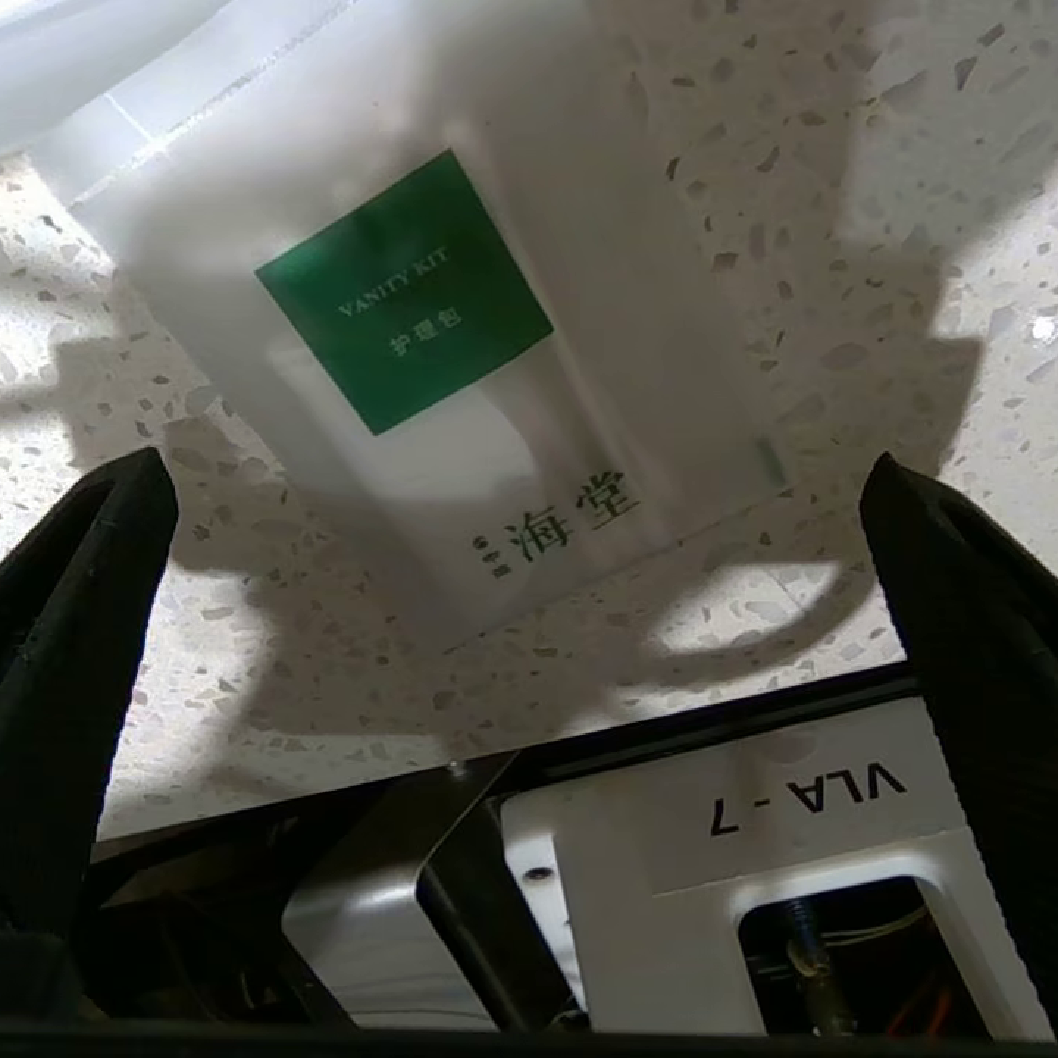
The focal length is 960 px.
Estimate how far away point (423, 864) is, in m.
0.329
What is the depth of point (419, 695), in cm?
17.8
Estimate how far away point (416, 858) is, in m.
0.329
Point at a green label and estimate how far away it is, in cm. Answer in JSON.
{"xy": [400, 291], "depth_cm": 12.8}
